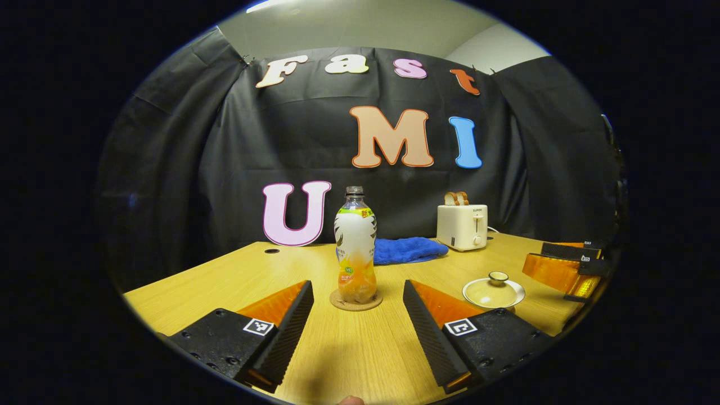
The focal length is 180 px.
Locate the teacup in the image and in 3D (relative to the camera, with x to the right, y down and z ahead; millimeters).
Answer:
(493, 292), at (215, 157, 201)

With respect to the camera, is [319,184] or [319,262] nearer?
[319,262]

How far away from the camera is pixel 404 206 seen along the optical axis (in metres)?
0.707

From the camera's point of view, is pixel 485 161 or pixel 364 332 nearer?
pixel 364 332

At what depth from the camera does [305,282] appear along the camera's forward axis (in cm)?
14.0

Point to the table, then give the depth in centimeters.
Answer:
(236, 275), 31.1 centimeters

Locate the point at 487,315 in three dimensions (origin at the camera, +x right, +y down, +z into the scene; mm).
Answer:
(69, 67, 63)

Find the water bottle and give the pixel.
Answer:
[355,247]

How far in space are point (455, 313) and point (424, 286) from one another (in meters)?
0.047

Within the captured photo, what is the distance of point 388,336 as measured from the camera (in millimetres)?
162

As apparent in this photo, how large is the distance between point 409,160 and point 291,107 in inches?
23.82

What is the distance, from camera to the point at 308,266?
427 millimetres

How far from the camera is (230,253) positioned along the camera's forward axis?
468 millimetres

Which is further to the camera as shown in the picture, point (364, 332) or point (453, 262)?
point (453, 262)

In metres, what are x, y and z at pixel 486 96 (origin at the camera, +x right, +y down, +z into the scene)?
(0.746, -0.748, 0.670)

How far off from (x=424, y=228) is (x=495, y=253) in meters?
0.334

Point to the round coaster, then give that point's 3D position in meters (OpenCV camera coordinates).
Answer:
(356, 301), at (-0.007, 0.162, 0.239)

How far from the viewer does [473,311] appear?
0.079 meters

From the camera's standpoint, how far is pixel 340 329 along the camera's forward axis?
0.587 feet

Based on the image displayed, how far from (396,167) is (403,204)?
0.564 ft

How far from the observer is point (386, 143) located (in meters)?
0.688
